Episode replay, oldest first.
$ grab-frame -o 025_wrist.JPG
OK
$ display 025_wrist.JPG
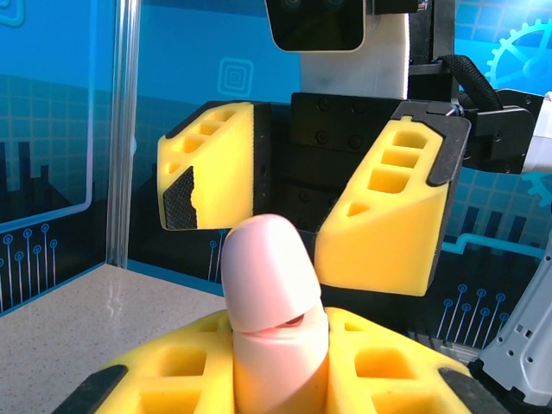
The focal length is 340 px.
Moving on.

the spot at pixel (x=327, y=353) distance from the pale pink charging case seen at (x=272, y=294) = 16 millimeters
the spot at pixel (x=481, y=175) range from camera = 635 millimeters
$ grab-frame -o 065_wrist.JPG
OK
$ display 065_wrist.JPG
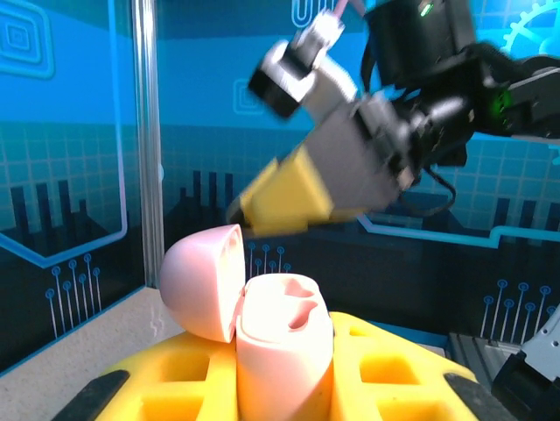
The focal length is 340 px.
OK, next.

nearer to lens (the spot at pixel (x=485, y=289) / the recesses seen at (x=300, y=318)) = The recesses seen at (x=300, y=318)
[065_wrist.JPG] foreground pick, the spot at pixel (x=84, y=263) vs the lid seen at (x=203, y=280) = The lid seen at (x=203, y=280)
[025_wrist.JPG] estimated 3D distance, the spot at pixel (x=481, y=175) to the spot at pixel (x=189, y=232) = 641 millimeters
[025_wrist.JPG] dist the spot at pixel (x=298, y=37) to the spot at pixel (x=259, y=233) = 101 millimeters
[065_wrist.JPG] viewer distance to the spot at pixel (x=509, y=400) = 387 millimeters
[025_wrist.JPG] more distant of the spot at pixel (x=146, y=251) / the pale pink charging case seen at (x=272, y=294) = The spot at pixel (x=146, y=251)
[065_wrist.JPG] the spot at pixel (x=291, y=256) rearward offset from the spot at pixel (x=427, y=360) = 732 millimeters
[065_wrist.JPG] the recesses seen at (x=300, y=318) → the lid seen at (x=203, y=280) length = 23 millimeters
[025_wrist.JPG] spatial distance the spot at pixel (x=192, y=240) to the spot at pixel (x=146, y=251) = 138 millimeters
